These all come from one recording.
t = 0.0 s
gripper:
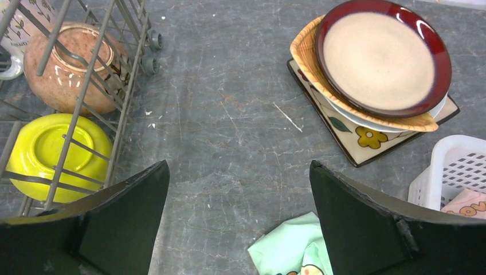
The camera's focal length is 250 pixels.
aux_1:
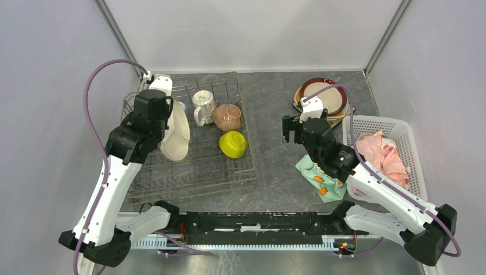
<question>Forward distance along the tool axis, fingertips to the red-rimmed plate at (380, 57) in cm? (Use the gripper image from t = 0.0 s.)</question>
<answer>24.5 cm</answer>
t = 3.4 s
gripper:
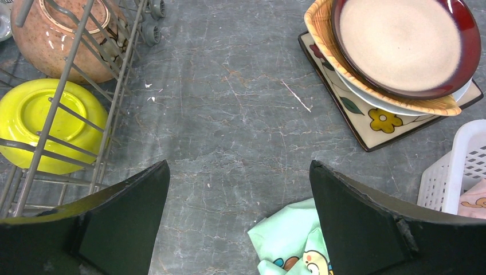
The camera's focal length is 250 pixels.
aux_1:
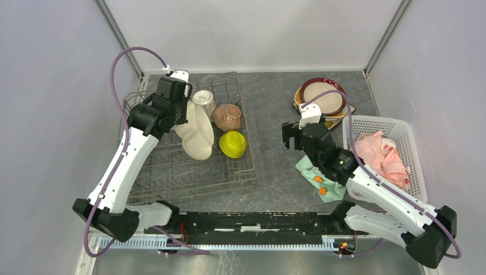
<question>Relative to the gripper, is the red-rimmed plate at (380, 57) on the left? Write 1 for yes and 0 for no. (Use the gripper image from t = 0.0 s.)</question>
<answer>0</answer>
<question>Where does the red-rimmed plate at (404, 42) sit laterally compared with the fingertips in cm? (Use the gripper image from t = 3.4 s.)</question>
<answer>right 22.1 cm</answer>
